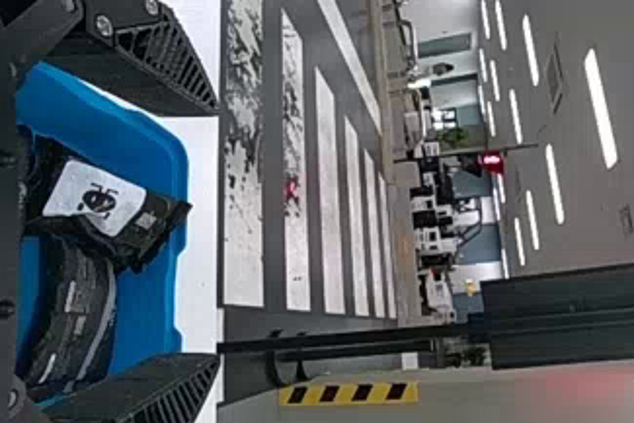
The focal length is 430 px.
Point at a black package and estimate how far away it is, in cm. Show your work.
Pixel: (67, 351)
Edges: (38, 317), (114, 333)
Apparent size = √((114 − 38)² + (333 − 317)²) = 78 px
True size ≈ 6.4 cm
Depth = focal length × true size / apparent size = 430 × 6.4 / 78 = 35.3 cm
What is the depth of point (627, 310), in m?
1.431
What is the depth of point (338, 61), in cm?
465.0
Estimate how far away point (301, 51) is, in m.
3.445
